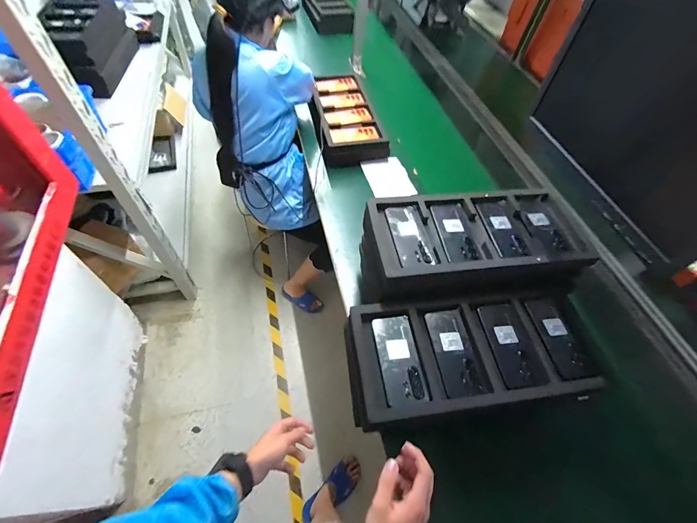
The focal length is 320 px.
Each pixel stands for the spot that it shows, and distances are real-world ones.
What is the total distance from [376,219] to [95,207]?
61.20 inches

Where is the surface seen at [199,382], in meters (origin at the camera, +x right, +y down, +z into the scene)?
(-0.652, 0.529, 1.406)

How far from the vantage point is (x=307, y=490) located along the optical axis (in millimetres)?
1200

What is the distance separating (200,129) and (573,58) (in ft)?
6.889

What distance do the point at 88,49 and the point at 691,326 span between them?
2160 millimetres

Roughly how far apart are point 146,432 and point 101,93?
136.8 cm

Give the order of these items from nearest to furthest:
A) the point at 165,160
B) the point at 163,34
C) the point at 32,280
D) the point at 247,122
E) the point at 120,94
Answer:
the point at 32,280 → the point at 247,122 → the point at 120,94 → the point at 163,34 → the point at 165,160

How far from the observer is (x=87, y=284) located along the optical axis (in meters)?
1.054

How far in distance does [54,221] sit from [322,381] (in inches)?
49.51

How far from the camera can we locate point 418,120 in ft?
5.844

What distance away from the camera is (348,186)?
1180mm

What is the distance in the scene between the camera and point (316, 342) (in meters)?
1.643

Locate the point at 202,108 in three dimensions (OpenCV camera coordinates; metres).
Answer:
(-0.523, -0.548, 1.153)

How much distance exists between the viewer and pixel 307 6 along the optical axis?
190.3cm

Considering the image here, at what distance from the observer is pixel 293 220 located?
132.0cm

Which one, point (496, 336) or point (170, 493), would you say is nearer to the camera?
point (170, 493)

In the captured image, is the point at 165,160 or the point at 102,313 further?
the point at 165,160

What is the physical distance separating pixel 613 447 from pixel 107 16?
2.323m

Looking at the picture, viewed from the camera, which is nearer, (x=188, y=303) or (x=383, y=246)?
(x=383, y=246)

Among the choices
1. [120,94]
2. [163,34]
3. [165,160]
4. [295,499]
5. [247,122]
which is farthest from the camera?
[165,160]

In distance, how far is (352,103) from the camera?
128.0cm

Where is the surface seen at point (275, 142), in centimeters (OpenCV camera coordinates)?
(-25.8, -42.0, 114.1)

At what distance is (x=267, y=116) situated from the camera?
1.062 meters
